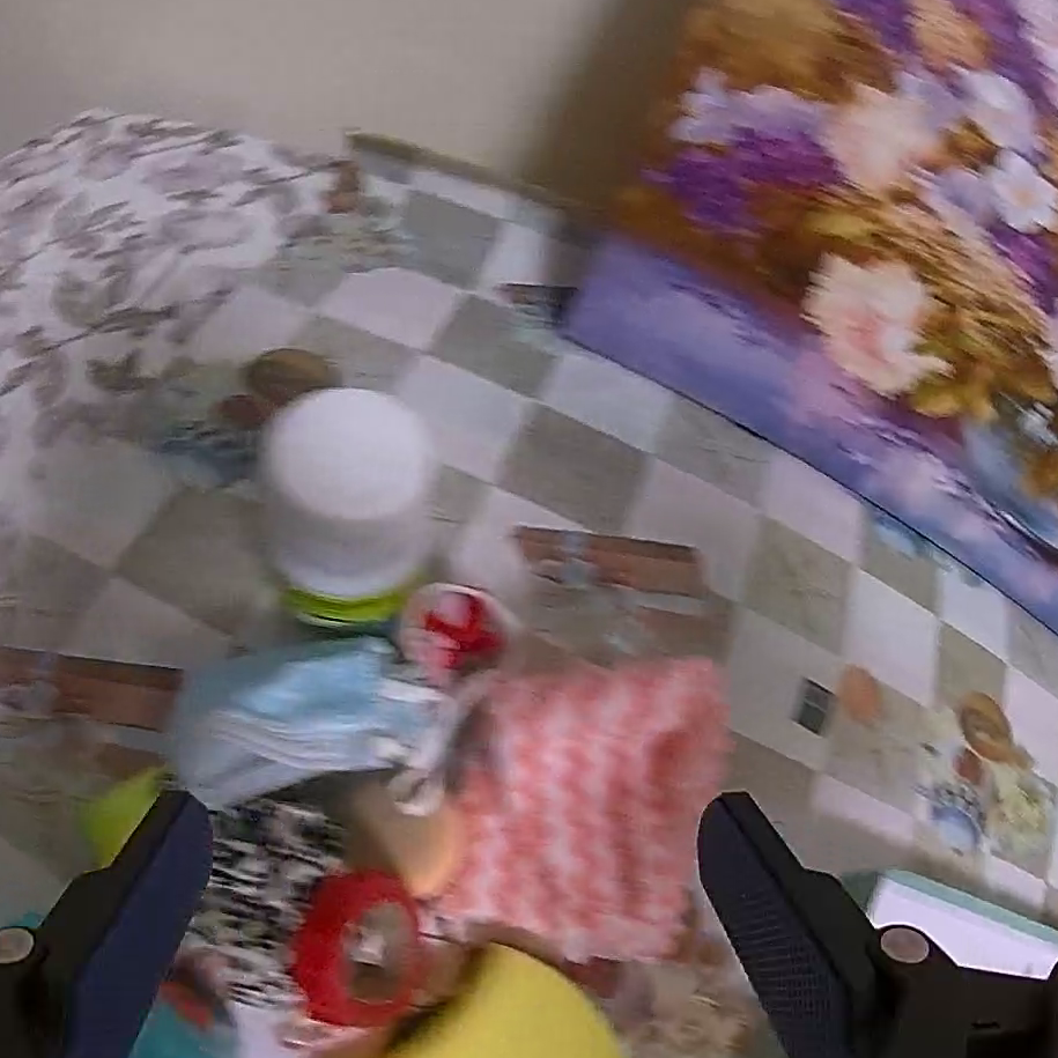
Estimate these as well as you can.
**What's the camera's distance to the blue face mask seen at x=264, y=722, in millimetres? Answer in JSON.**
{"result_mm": 220}

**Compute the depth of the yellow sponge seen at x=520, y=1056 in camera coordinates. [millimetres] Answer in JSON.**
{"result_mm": 201}

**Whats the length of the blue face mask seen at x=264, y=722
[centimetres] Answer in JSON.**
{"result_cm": 8.7}

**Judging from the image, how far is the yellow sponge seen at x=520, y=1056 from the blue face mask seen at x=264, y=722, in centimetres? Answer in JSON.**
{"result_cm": 14.1}

